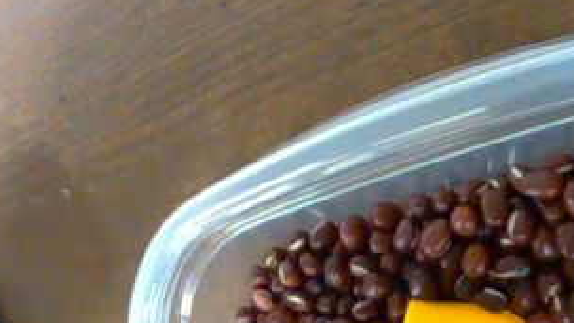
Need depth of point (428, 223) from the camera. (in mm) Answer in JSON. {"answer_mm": 131}
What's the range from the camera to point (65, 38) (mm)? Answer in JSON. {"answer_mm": 304}
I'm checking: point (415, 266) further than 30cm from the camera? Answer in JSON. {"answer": false}
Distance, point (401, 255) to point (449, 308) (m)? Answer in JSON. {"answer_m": 0.018}
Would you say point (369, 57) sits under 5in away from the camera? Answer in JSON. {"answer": false}
